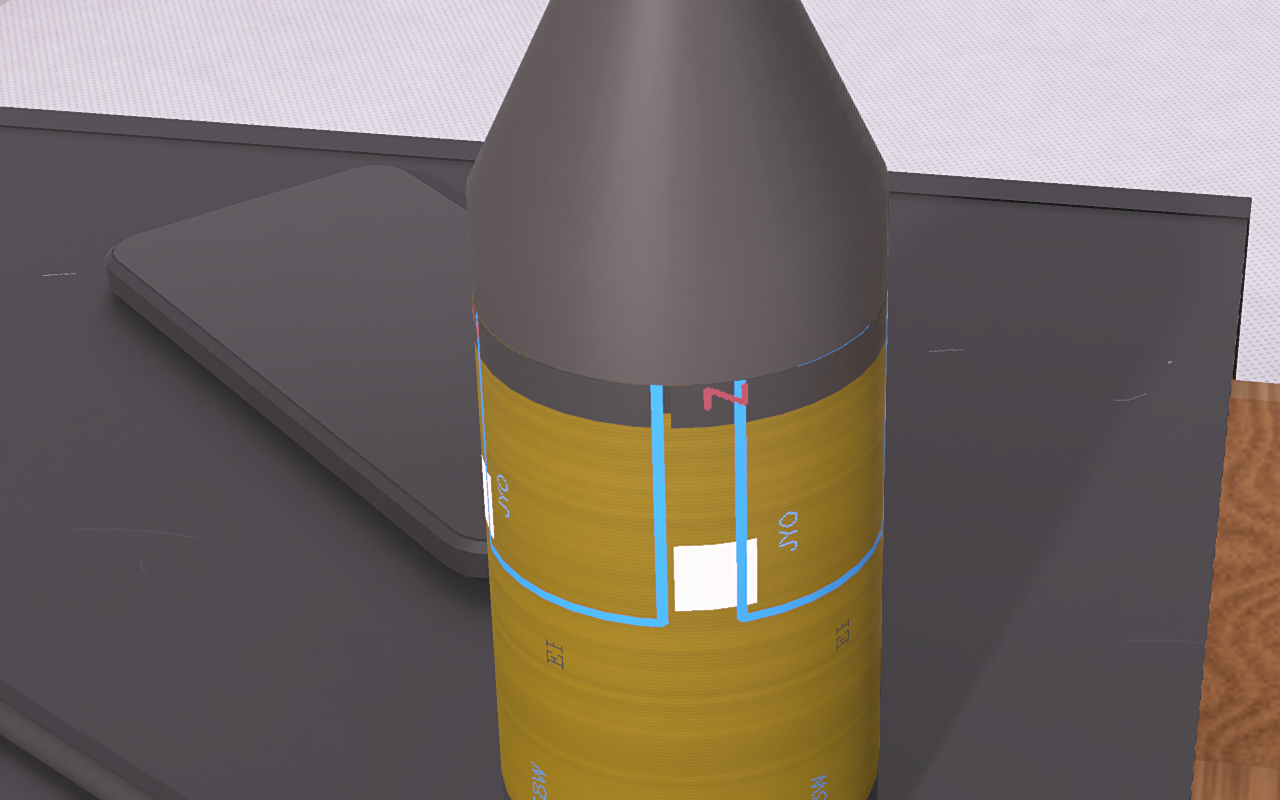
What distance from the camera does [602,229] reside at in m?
0.350

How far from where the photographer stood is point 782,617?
1.239 feet

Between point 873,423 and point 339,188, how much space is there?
256 mm

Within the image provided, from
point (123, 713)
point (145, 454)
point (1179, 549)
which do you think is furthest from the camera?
point (145, 454)

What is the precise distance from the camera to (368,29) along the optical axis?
4.092m

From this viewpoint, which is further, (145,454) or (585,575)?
(145,454)

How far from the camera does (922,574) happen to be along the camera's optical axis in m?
0.488

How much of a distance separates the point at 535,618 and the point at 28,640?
0.129 metres

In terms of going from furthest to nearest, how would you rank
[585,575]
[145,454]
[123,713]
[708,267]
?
[145,454], [123,713], [585,575], [708,267]

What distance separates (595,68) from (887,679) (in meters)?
0.148

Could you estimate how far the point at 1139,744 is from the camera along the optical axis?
44.4cm

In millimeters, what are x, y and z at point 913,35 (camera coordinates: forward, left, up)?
(4019, -390, 519)

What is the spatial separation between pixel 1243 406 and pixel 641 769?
26.2 centimetres

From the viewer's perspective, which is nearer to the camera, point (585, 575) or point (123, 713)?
point (585, 575)

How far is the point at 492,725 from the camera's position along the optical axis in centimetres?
45.3

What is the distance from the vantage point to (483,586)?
48.8 cm

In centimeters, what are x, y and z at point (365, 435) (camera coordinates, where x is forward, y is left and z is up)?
(51.8, 5.0, -0.7)

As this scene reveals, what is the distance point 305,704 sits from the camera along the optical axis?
1.506 feet

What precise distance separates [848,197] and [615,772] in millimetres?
88

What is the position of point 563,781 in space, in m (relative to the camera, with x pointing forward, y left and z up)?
(0.396, 0.011, -0.054)

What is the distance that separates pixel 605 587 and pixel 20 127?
1.094 feet

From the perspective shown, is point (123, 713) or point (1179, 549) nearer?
point (123, 713)

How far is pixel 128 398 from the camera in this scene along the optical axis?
0.549 metres
